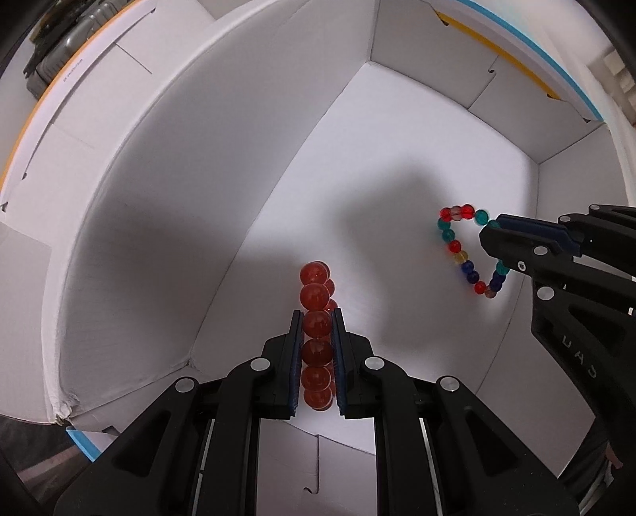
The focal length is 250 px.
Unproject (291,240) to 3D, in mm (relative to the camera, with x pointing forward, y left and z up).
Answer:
(166, 16, 14)

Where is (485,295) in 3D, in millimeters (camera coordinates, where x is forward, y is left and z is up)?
(159, -134, -28)

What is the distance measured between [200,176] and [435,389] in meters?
0.12

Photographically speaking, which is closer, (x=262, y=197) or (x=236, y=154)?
(x=236, y=154)

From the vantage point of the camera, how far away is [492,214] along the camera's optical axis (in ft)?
0.55

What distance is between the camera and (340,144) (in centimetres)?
17.4

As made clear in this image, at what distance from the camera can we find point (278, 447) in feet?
0.39

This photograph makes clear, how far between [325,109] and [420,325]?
7.21 inches

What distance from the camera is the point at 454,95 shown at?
17.2 centimetres

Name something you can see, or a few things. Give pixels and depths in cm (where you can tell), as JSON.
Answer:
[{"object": "red bracelet", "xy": [316, 296]}, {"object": "white box", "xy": [223, 167], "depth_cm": 10.2}]

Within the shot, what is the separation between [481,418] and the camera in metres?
0.04

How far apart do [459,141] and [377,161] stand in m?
0.09

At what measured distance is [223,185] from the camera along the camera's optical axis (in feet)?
0.36

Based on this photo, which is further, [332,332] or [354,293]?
[354,293]

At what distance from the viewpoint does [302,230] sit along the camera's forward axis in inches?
6.57

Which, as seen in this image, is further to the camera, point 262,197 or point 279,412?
point 262,197

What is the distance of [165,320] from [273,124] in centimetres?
12.4

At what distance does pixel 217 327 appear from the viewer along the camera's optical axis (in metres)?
0.16
